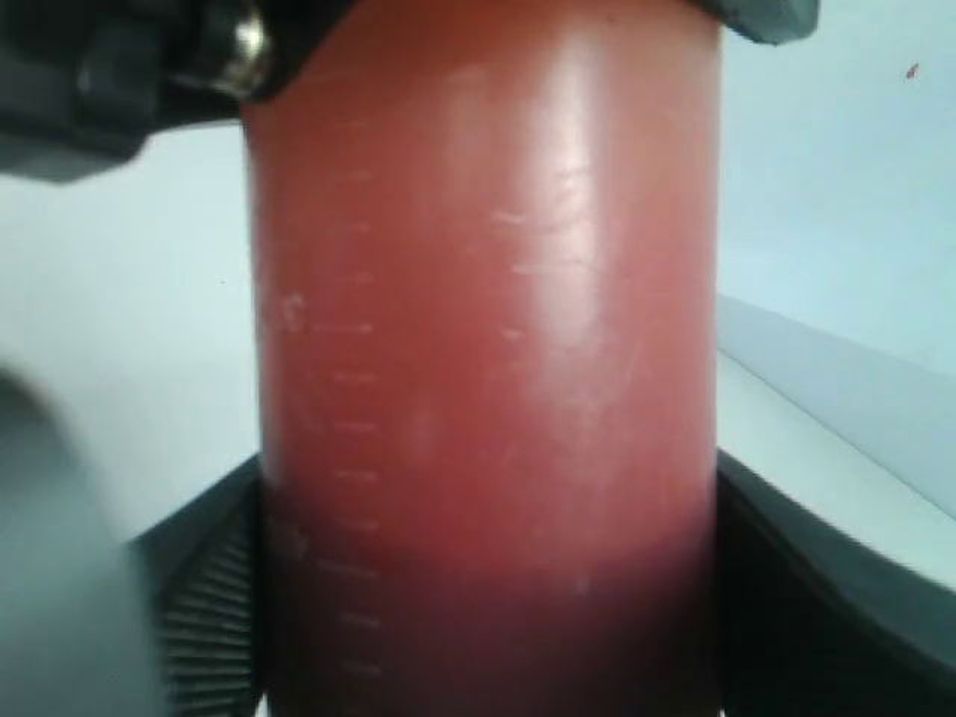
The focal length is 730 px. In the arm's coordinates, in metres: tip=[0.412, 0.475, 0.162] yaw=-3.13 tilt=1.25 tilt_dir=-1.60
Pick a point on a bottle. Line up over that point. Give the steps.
Bottle: pixel (478, 372)
Spot straight below the gripper: (486, 536)
Offset right in the picture ≈ -0.009 m
Offset up in the picture ≈ -0.014 m (measured parallel to the ground, though from here the point appears above the landing spot)
Picture right, in the arm's axes = (cos(yaw), sin(yaw)) = (cos(-3.13), sin(-3.13)) = (-1.000, -0.012)
Picture up, in the arm's axes = (-sin(yaw), cos(yaw)) = (0.012, -1.000)
Move = offset right · picture right + offset up · picture up = -0.009 · (-1.000, -0.012) + (-0.014) · (0.012, -1.000) = (0.009, 0.014) m
Goal = tip + move = (0.412, 0.475) + (0.009, 0.014) = (0.421, 0.489) m
Length of the move = √(0.009² + 0.014²) = 0.017 m
Already lined up (within 0.02 m)? 0.017 < 0.02, so yes
